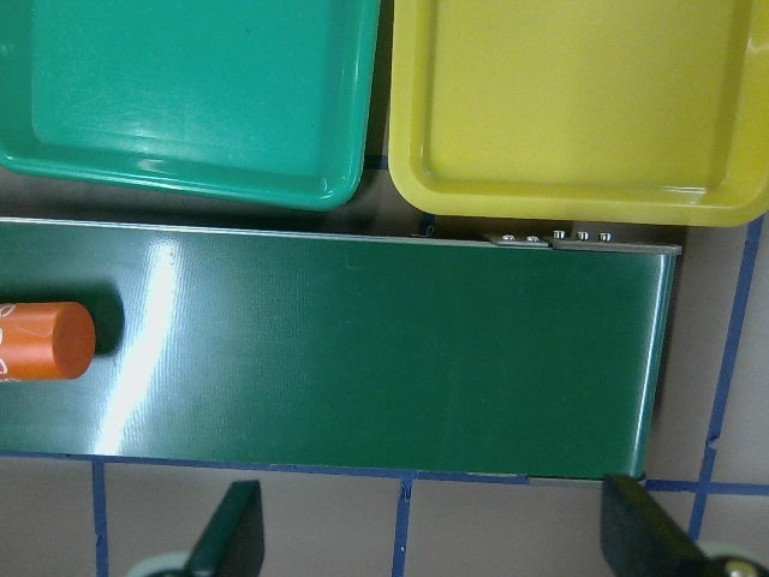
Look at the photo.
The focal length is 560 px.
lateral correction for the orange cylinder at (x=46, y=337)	Left.
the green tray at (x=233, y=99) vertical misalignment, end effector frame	Up by 16.7 centimeters.
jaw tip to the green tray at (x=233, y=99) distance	31.4 centimeters.
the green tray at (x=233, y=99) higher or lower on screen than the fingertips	Higher.
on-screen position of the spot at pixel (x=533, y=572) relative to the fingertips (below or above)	Below.
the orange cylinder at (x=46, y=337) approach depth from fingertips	16.0 centimeters.
